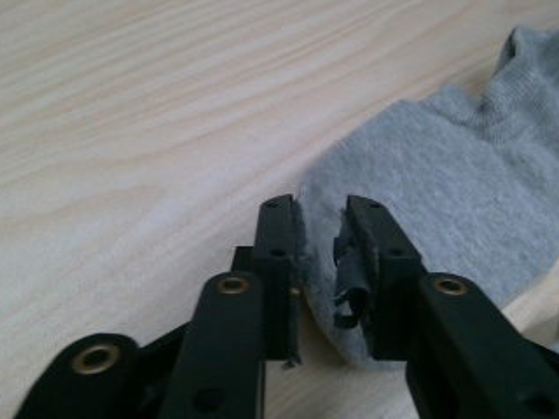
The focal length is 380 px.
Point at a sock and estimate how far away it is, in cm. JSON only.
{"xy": [496, 170], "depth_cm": 13.7}
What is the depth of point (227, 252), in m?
0.122
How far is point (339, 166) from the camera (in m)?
0.128
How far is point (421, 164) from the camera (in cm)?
13.3
